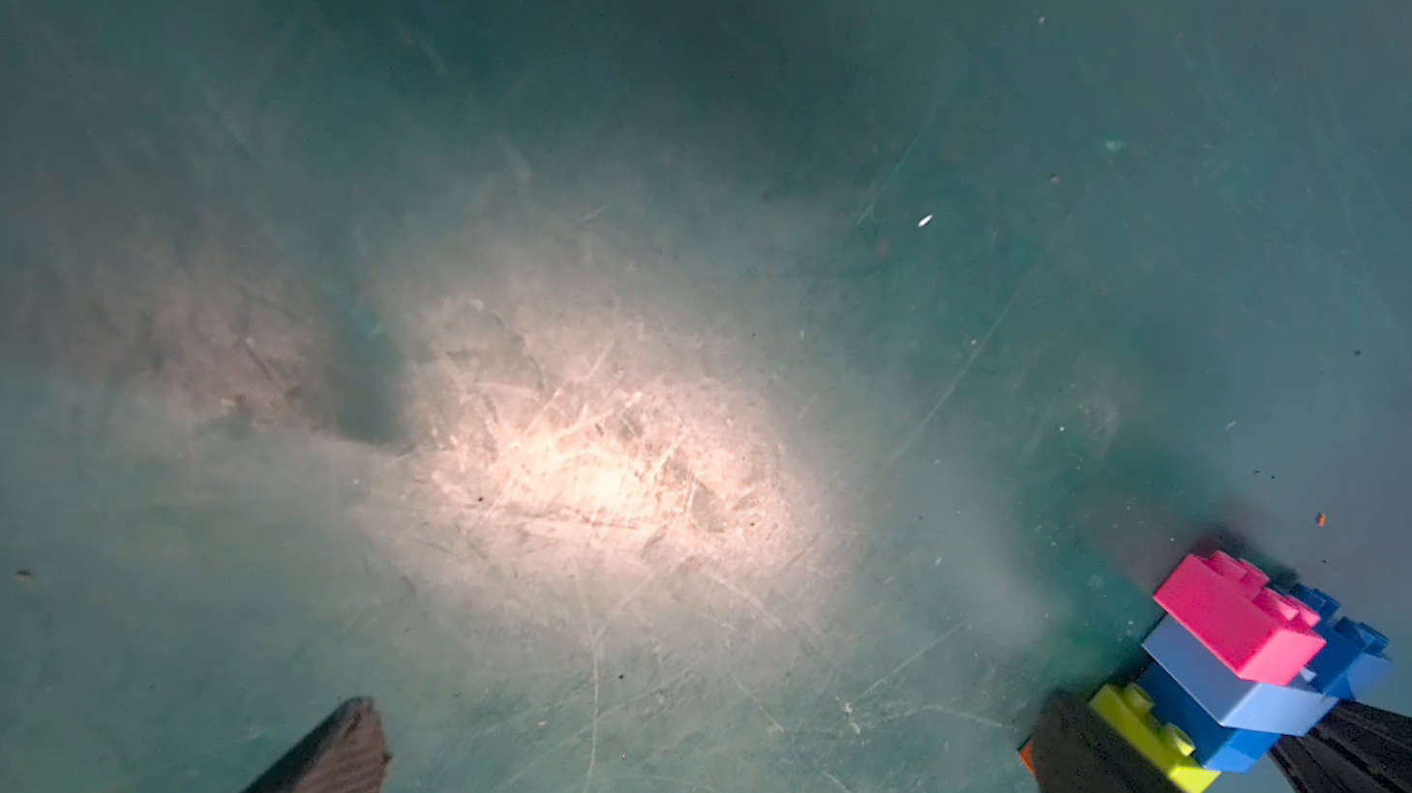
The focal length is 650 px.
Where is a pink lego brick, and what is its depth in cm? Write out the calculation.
Position in the image: (1246, 620)
Opposite edges: (1211, 651), (1267, 587)
Size in pixels = sqrt((1267 - 1211)^2 + (651 - 587)^2) = 85 px
True size: about 2.7 cm
Distance = focal length * true size / size in pixels = 650 * 2.7 / 85 = 20.6 cm
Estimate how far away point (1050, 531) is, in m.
0.19
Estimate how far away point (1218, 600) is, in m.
0.21
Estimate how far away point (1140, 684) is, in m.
0.24
